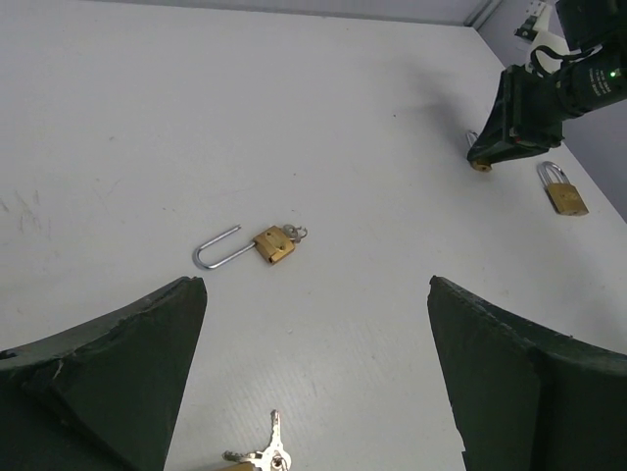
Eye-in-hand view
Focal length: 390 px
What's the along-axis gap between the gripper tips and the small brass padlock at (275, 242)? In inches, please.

5 inches

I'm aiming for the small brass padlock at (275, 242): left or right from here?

left

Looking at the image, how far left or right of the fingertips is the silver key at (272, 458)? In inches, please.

left: 1 inch

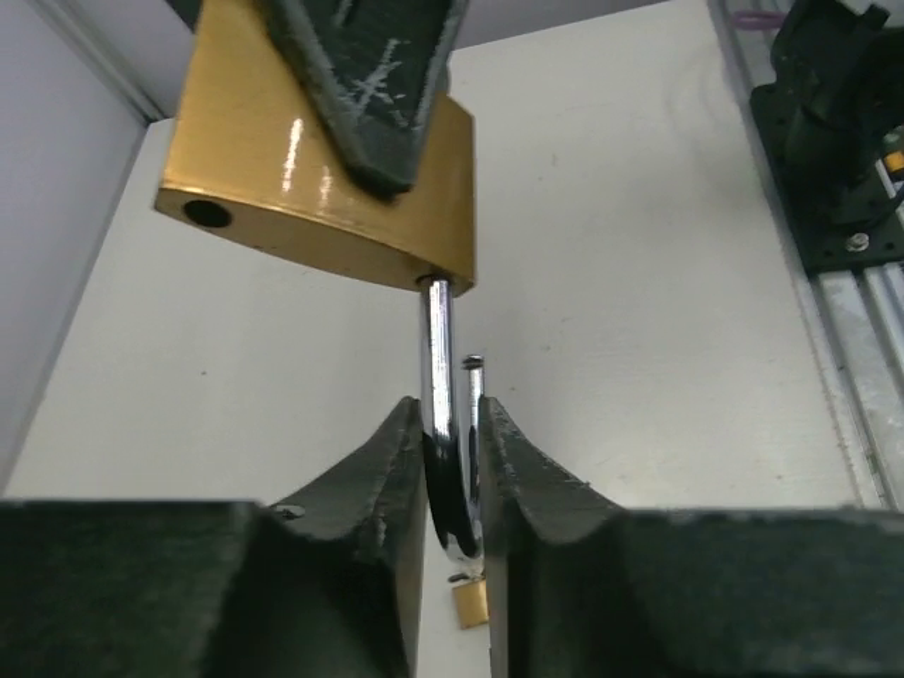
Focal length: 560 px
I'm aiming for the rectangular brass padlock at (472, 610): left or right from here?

right

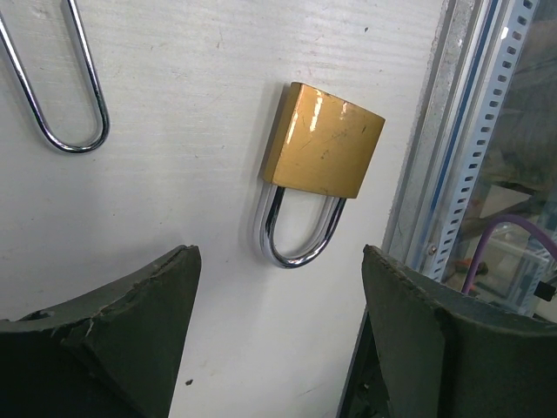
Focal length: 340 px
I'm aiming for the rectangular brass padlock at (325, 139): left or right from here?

right

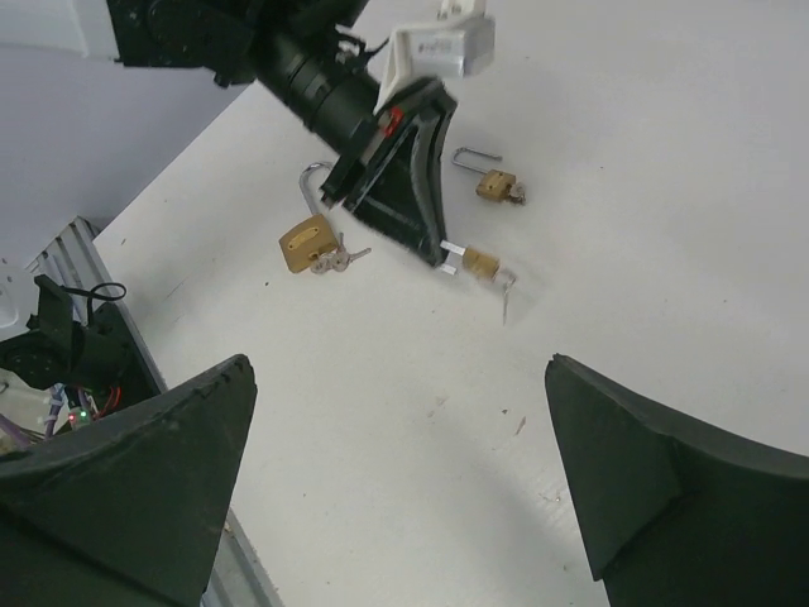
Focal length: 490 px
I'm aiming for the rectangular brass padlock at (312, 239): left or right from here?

left

